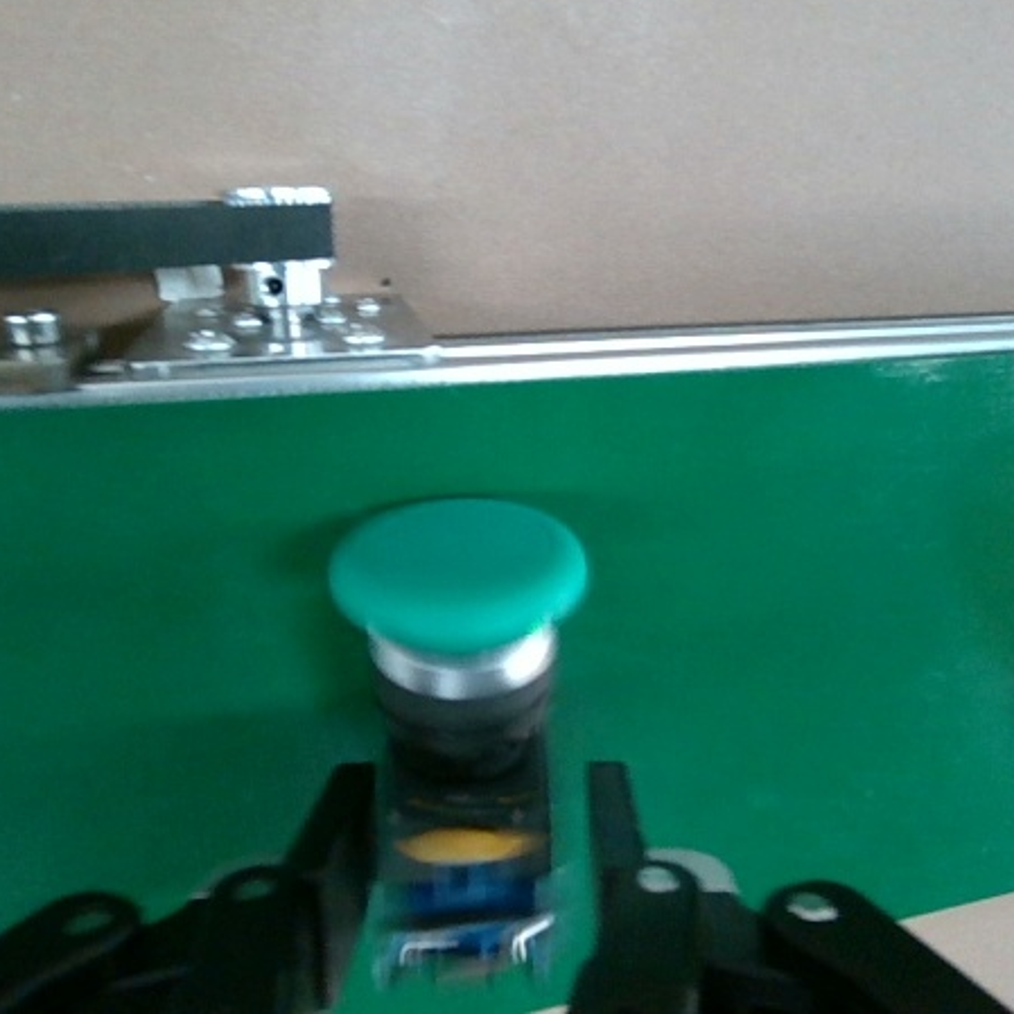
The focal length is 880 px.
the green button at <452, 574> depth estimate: 13.9 cm.
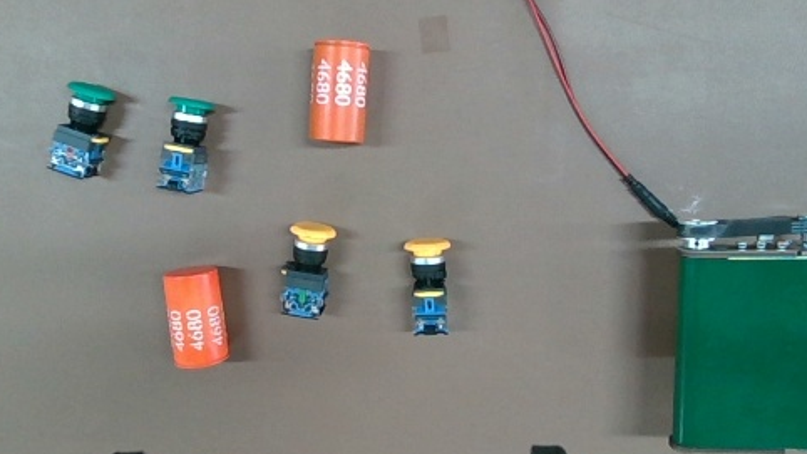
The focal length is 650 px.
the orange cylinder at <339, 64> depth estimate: 51.1 cm.
